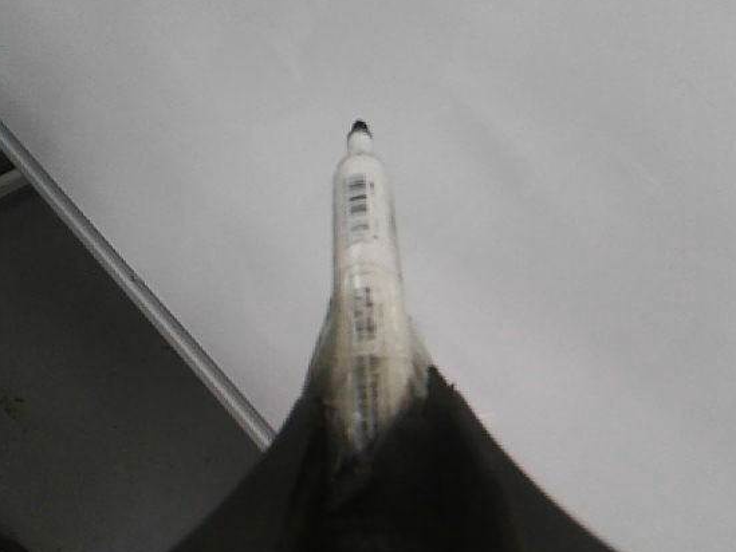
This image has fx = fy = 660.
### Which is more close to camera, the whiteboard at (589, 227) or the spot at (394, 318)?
It looks like the spot at (394, 318) is nearer.

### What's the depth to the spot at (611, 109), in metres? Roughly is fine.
Its depth is about 0.29 metres.

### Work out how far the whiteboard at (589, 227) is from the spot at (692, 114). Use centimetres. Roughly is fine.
Roughly 6 centimetres in a straight line.

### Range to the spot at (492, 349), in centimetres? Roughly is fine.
The spot at (492, 349) sits about 34 centimetres away.

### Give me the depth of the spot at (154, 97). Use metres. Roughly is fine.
0.42 metres from the camera.

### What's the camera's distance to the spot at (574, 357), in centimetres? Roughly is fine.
About 32 centimetres from the camera.

